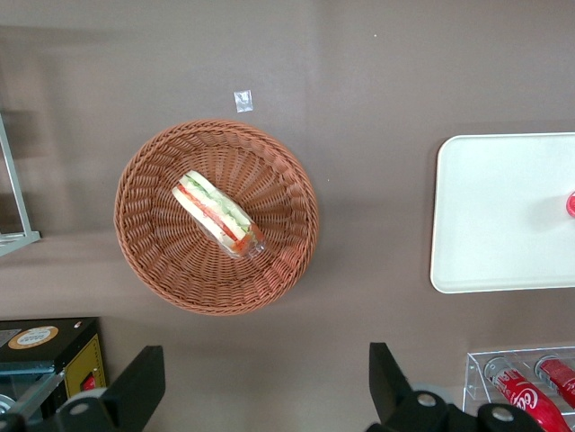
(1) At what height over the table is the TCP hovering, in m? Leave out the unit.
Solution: 0.407
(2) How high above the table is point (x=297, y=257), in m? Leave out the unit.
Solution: 0.048
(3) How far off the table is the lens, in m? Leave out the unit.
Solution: 0.554
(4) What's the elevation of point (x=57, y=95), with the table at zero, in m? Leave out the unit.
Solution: 0.000
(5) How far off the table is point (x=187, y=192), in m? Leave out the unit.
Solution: 0.064
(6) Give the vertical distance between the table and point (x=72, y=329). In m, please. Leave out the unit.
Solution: 0.047
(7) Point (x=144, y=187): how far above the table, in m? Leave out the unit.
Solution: 0.030
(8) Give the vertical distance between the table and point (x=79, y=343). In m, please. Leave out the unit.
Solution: 0.067
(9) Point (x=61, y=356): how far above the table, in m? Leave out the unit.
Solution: 0.112
